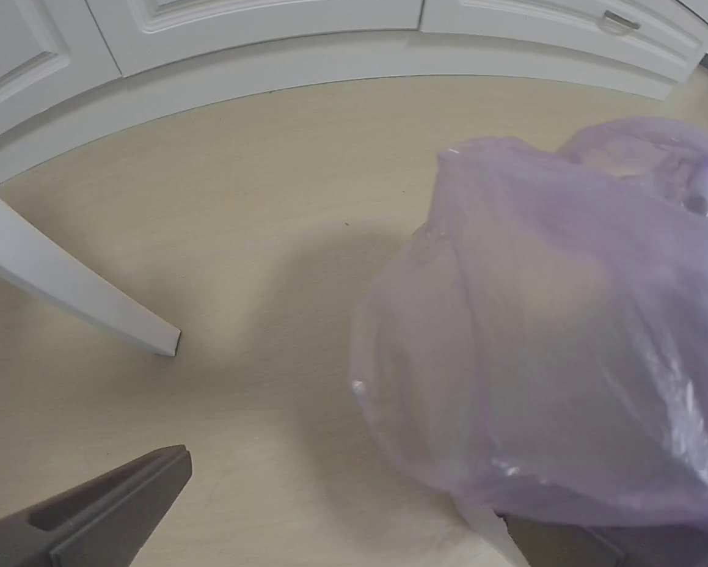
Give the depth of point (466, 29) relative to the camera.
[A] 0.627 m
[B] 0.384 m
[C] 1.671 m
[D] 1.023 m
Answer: [B]
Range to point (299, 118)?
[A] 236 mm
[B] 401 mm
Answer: [B]
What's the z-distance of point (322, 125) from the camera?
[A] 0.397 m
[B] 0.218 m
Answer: [A]
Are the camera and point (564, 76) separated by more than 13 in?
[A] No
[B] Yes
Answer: [B]
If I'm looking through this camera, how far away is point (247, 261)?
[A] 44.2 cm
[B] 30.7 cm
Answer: [B]
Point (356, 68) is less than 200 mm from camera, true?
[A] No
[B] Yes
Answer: [A]
